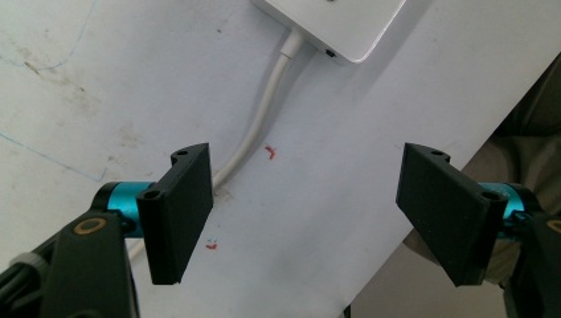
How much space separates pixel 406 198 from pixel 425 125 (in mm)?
135

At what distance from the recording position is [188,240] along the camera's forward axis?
0.283ft

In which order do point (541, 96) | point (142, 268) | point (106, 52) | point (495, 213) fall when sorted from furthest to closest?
1. point (541, 96)
2. point (142, 268)
3. point (106, 52)
4. point (495, 213)

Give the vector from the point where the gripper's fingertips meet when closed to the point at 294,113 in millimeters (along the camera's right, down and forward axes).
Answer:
(1, -42, 102)

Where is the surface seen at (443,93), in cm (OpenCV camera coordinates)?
(12.5, -5.0, 21.9)

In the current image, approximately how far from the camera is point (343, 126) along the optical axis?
0.725 ft

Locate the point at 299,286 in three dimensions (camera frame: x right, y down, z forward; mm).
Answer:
(17, 117, 263)

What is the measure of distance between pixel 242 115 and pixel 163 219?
149 millimetres

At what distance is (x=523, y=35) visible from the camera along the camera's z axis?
0.210 metres

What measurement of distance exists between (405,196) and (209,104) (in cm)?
14.9

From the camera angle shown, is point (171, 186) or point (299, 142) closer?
point (171, 186)

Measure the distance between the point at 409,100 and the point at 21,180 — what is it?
301 mm

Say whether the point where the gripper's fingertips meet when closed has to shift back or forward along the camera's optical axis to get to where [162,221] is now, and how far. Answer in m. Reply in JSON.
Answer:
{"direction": "back", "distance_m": 0.042}

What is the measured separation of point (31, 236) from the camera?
0.230 meters

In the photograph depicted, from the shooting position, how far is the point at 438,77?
21.5 centimetres

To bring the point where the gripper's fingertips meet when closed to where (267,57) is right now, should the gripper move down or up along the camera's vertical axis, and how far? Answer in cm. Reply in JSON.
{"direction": "up", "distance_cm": 7.9}

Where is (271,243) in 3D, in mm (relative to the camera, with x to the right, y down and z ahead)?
(-8, 72, 247)

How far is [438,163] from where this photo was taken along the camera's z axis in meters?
0.090

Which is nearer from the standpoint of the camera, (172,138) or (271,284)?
(172,138)

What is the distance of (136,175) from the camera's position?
221mm

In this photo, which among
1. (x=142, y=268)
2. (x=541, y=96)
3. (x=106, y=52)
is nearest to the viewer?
(x=106, y=52)

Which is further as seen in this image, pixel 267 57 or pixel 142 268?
pixel 142 268

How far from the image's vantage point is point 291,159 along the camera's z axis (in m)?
0.226

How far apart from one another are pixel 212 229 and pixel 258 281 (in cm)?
6.6

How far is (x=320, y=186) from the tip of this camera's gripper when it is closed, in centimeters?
12.4

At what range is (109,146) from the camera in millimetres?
213

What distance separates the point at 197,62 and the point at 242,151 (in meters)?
0.070
